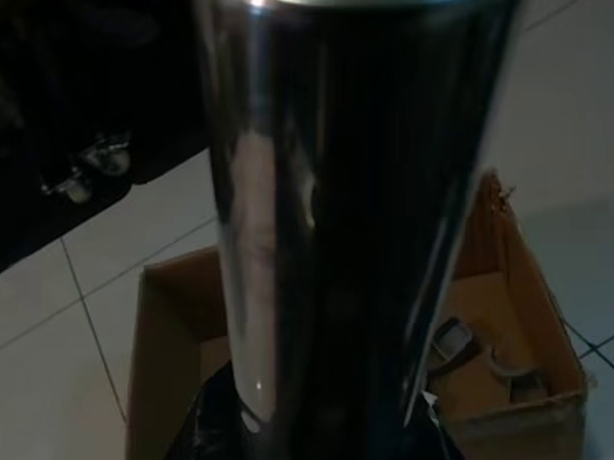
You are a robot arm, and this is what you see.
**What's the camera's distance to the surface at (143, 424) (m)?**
0.616 metres

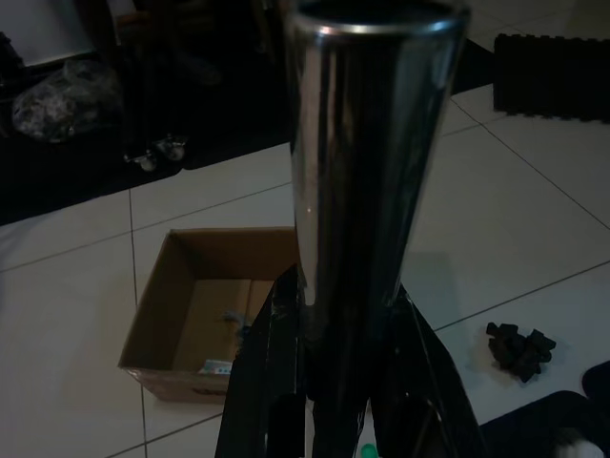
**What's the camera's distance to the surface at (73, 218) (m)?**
0.958 metres

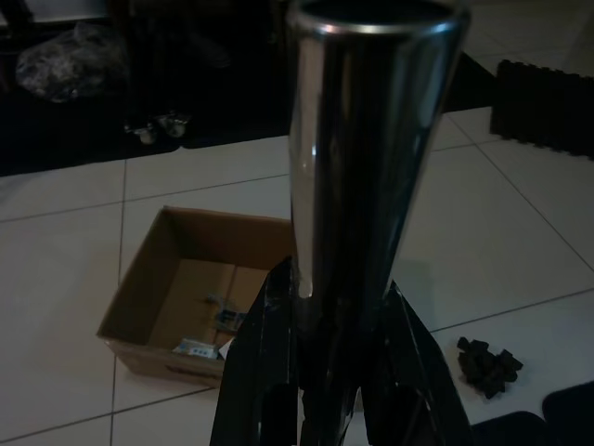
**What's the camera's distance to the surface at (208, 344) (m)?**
0.643 metres

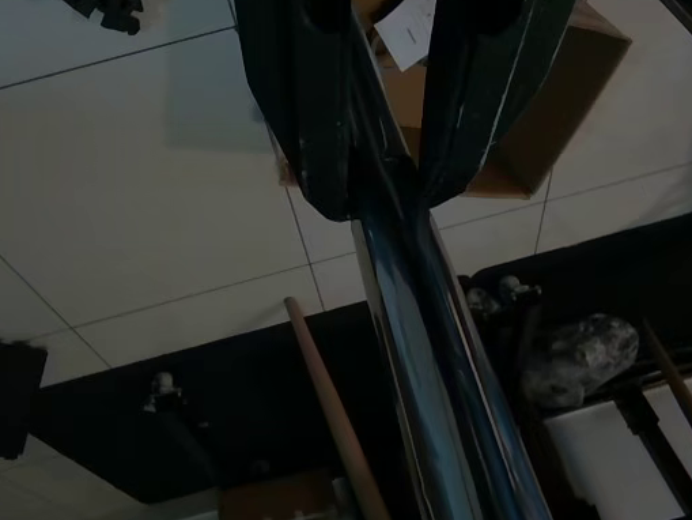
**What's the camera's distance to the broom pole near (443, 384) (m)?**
0.087 metres

